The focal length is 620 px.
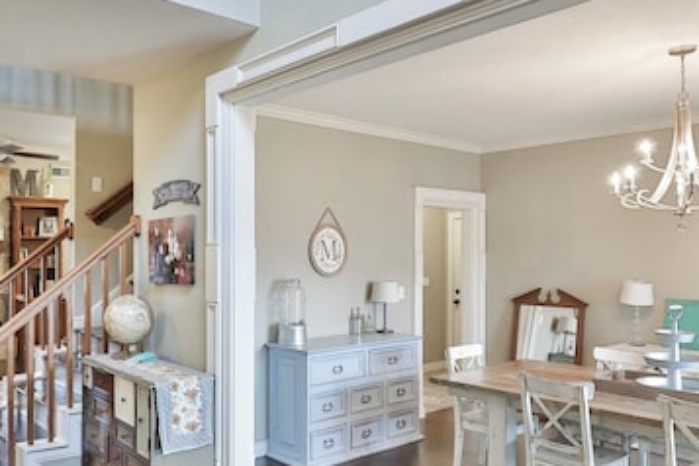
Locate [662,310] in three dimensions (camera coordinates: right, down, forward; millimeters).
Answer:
(2697, 688, 5812)

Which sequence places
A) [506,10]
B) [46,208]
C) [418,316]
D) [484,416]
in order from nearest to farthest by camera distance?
[506,10]
[484,416]
[418,316]
[46,208]

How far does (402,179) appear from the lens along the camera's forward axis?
6.08 meters

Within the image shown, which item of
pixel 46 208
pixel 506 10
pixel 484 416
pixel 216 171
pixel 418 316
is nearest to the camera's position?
pixel 506 10

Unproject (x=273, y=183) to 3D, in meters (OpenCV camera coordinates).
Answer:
(-0.63, -0.40, 4.93)

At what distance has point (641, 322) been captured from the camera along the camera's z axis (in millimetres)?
5895

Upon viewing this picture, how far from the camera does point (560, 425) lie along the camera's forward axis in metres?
3.63

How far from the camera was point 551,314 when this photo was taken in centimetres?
644

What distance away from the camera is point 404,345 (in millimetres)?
5188

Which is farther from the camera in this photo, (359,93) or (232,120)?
(359,93)

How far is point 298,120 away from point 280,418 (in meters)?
2.39

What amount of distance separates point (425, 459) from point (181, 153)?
296 centimetres

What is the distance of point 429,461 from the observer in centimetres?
474

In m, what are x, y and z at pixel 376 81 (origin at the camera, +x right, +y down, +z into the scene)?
(0.17, -1.05, 4.36)

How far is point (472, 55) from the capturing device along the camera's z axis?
389 centimetres

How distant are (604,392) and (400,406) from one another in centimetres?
174

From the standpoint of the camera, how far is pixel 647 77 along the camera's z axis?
14.5ft

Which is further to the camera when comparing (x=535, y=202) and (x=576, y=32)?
(x=535, y=202)

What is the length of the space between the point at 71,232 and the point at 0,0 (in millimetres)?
2614

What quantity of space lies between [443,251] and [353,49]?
20.2ft

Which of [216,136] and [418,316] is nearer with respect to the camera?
[216,136]

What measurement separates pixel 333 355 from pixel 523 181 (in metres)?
3.17

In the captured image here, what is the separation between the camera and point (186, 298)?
11.5 ft
